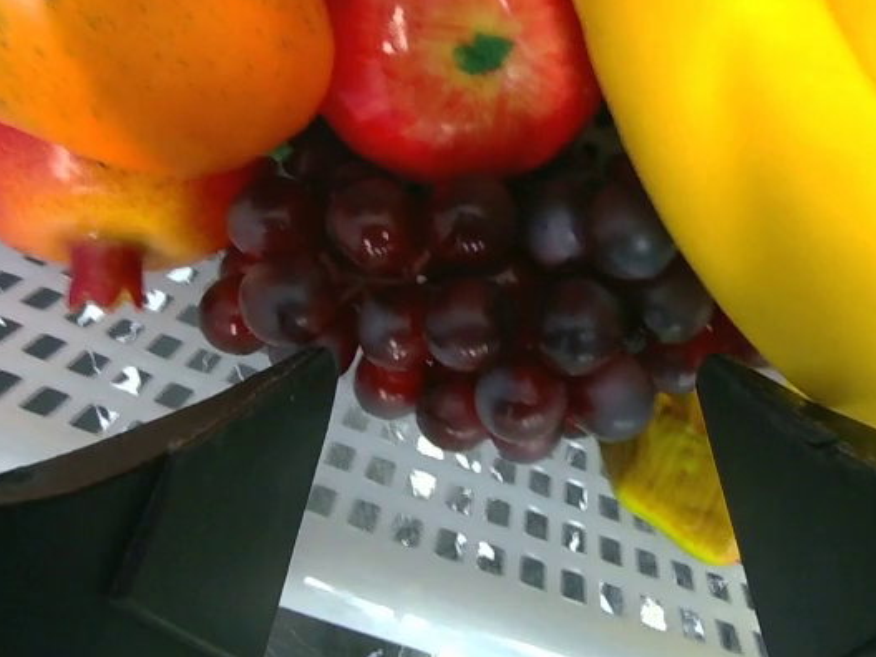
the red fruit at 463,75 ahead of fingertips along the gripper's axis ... 3.3 centimeters
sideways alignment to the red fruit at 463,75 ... left by 1.0 centimeters
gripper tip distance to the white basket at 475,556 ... 4.8 centimeters
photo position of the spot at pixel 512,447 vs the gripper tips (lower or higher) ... lower
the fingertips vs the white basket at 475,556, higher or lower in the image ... higher
